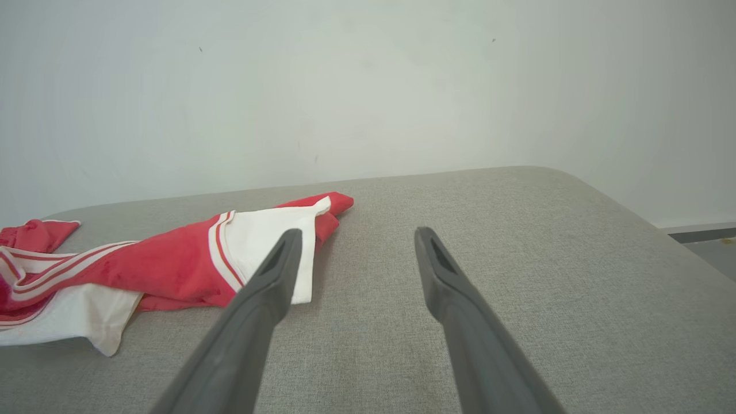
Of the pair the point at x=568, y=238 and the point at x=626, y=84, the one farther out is the point at x=626, y=84.
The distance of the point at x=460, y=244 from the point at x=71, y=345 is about 384 millimetres.
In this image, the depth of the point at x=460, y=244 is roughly 307 millimetres.
